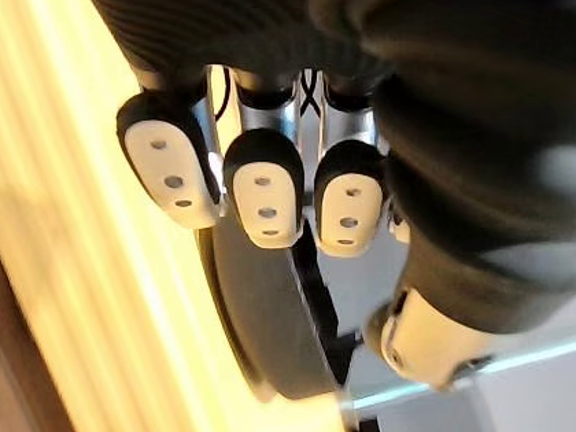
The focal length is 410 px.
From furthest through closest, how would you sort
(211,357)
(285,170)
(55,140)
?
(211,357)
(55,140)
(285,170)

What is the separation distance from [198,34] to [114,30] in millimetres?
16

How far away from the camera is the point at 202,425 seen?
0.478 ft

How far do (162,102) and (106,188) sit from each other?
0.060m

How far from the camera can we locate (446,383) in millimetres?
121

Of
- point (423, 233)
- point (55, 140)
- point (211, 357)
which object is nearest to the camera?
point (423, 233)

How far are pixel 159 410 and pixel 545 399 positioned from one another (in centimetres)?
97.9

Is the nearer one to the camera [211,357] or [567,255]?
[567,255]

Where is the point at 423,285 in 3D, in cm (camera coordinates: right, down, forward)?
(3.1, 1.6, 9.2)

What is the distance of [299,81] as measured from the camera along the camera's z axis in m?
0.109

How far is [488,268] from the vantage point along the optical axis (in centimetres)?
7.4

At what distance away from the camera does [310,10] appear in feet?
0.223

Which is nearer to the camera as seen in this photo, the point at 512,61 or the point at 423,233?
the point at 512,61

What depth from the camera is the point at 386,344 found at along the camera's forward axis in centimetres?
13.5

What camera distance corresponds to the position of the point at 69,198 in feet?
0.472

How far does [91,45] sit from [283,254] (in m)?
0.109

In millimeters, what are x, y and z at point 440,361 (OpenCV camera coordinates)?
(44, 42, 113)

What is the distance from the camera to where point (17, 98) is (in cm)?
14.5

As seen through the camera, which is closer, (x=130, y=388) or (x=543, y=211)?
(x=543, y=211)

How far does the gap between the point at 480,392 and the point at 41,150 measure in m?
0.961

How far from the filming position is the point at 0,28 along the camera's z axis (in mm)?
144

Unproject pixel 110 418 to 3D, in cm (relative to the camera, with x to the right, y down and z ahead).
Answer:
(-6.3, 7.2, 14.6)

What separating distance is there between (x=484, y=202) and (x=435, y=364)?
6.8 cm
